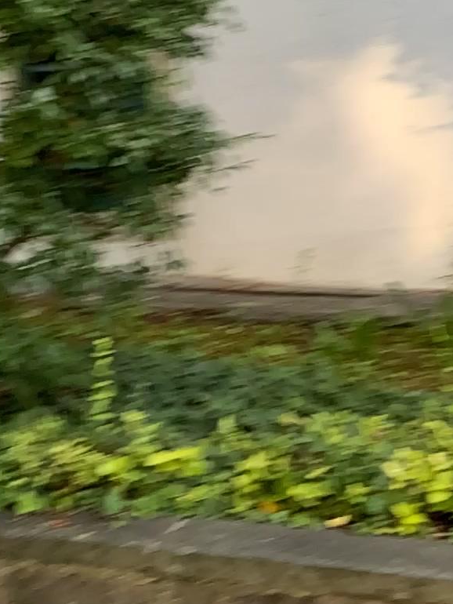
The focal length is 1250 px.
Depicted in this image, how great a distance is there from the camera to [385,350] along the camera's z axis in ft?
11.9

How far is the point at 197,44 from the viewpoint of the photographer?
9.17 ft

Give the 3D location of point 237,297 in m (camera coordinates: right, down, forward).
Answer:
(0.04, -0.02, 4.23)

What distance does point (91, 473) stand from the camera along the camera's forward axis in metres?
2.76

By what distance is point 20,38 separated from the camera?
8.75 ft

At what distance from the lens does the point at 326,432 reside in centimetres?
279

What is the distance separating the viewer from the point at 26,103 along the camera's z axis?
8.84ft

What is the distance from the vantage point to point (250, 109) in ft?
10.1

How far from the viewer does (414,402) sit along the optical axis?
2.94m

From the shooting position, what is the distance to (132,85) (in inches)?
108
